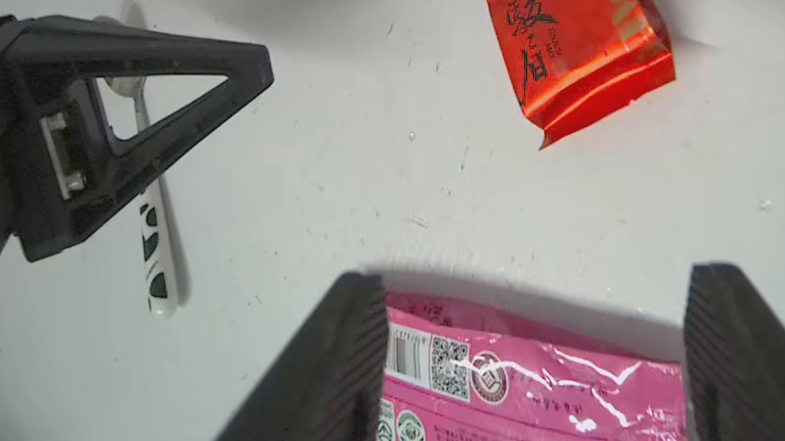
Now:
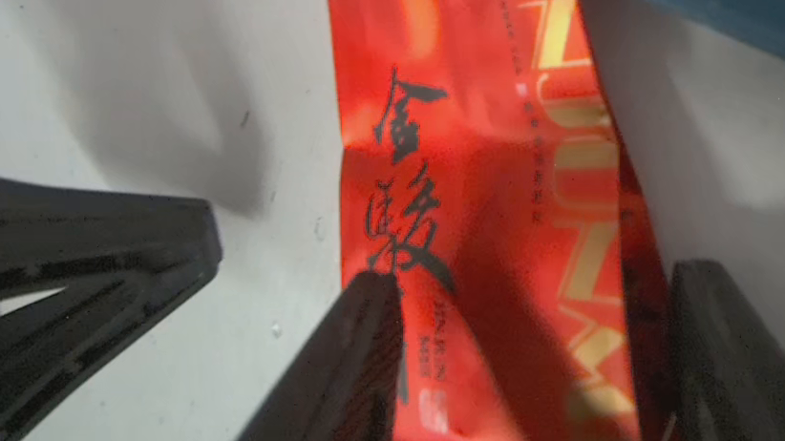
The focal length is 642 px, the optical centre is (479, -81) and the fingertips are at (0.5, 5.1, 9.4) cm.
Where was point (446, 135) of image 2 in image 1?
out of view
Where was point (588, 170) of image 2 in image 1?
out of view
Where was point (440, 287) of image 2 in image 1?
[550, 25]
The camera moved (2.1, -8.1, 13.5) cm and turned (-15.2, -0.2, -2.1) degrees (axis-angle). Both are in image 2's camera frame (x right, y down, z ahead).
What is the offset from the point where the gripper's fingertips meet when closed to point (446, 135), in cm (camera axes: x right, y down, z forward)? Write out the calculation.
Match in image 1: out of view, so can't triangulate
Depth by eye ≈ 10.4 cm
Right of the camera ≈ -0.5 cm
Down from the camera ≈ 3.3 cm
Offset = (right, down, depth) − fingertips = (-0.5, 3.3, 10.4) − (0.5, 5.1, 9.4) = (-1.0, -1.8, 1.0) cm
Between the fingers? no
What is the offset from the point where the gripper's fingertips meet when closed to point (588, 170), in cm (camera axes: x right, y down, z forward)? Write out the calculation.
Match in image 1: out of view, so can't triangulate
Depth by eye ≈ 8.9 cm
Right of the camera ≈ 1.5 cm
Down from the camera ≈ 3.3 cm
Offset = (right, down, depth) − fingertips = (1.5, 3.3, 8.9) − (0.5, 5.1, 9.4) = (1.0, -1.8, -0.5) cm
Between the fingers? no
